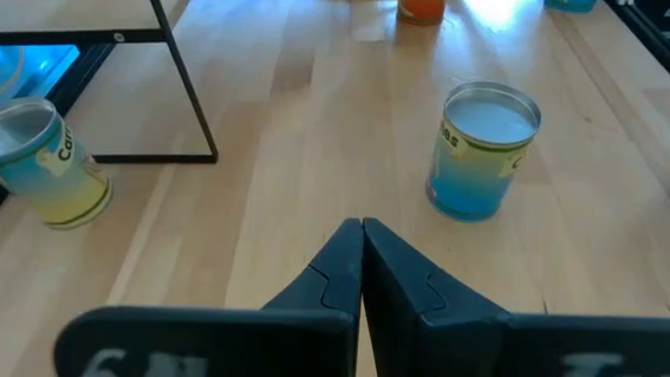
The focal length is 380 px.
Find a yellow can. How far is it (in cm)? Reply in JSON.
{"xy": [38, 164], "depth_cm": 29.0}
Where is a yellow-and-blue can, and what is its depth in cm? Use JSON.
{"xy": [482, 148], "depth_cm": 26.3}
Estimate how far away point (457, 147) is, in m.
0.28
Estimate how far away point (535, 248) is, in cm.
30.9
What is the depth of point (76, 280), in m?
0.31
